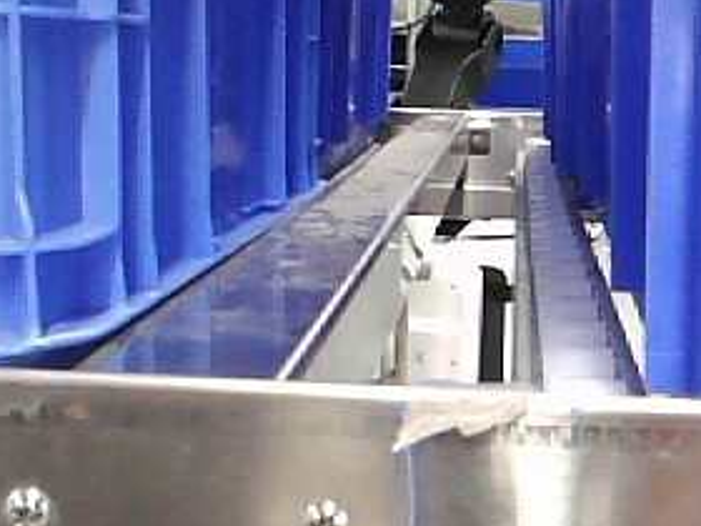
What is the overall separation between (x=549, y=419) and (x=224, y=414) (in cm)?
6.0

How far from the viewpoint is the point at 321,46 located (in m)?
0.666

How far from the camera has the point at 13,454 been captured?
23.6 cm

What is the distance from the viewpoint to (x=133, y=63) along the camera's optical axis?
1.129ft

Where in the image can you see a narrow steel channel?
[341,249]

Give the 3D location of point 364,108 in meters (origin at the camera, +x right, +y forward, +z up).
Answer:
(0.010, 0.873, 0.109)

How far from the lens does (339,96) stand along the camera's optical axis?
0.754m

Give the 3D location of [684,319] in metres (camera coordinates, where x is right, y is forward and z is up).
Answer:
(0.072, 0.258, -0.012)

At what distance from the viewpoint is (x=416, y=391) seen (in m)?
0.239

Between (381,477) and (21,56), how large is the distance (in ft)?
0.422

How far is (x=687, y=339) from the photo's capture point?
259mm

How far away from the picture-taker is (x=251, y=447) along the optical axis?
0.758ft

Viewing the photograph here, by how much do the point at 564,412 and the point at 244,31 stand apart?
1.016ft

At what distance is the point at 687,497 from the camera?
0.223m

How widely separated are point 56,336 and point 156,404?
76 millimetres
